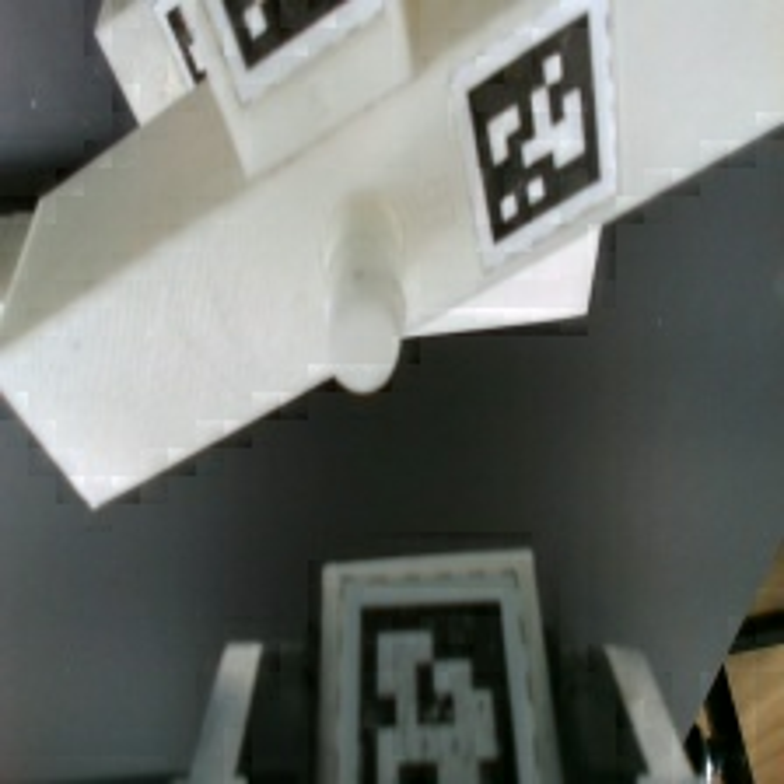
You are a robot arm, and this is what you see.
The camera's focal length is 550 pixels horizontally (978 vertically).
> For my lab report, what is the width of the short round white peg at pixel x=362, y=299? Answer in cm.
The true width of the short round white peg at pixel x=362, y=299 is 1.1cm.
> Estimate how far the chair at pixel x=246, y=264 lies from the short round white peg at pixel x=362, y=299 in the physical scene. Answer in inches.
The straight-line distance between the short round white peg at pixel x=362, y=299 and the chair at pixel x=246, y=264 is 1.0in.
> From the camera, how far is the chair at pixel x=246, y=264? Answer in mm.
The estimated depth of the chair at pixel x=246, y=264 from the camera is 102mm.
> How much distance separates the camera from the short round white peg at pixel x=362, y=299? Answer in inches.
From the lens, the short round white peg at pixel x=362, y=299 is about 3.5in away.
